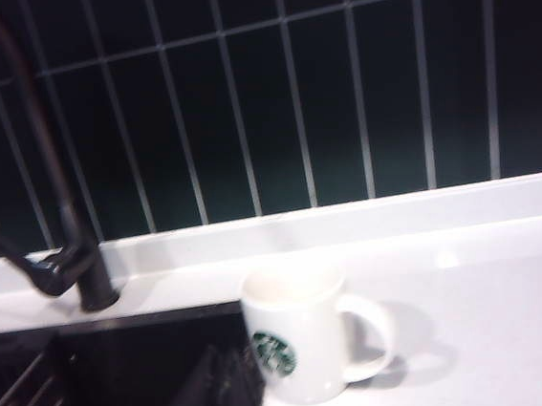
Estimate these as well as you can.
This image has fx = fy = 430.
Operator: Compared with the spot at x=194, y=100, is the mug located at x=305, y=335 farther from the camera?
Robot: No.
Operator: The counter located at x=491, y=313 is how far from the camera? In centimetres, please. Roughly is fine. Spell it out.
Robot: Forty-one centimetres.
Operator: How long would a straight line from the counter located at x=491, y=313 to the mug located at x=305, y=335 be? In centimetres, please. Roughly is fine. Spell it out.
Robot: Twenty centimetres.
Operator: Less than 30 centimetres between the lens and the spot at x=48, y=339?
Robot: No.
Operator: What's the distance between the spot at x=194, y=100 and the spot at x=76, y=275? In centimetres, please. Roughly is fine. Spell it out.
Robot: Twenty-six centimetres.
